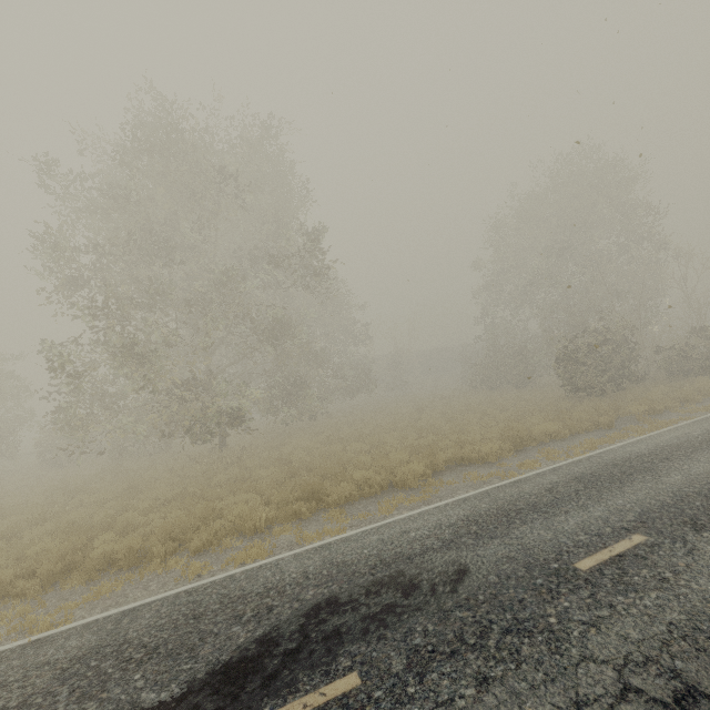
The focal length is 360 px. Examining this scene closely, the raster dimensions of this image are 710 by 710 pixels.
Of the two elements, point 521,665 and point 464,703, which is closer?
point 464,703

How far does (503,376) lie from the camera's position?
31359mm

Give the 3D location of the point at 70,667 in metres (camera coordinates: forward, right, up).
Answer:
(4.76, -3.81, -4.19)

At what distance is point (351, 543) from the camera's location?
716 centimetres

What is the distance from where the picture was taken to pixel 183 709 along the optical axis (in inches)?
150

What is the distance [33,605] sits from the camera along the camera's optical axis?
22.9 feet

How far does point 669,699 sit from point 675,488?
5.48 m

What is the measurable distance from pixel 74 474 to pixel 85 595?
15.1 meters

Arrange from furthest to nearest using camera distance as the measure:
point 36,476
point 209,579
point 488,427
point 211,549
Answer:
point 36,476 → point 488,427 → point 211,549 → point 209,579

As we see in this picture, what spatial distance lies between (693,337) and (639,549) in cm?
2405

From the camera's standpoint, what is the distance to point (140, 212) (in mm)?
13867

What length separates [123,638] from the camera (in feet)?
17.1

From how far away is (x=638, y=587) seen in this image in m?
4.60

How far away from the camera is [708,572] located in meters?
4.68

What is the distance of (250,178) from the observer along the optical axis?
67.5 ft

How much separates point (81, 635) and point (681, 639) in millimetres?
7984

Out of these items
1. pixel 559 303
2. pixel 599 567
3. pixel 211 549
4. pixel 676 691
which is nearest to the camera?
pixel 676 691

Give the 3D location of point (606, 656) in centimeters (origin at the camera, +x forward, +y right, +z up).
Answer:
(369, 261, -313)

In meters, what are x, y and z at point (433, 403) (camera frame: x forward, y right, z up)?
(27.73, 6.11, -3.77)

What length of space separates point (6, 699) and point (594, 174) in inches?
1374

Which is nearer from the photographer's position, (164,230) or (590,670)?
(590,670)

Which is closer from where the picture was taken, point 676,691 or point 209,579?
point 676,691
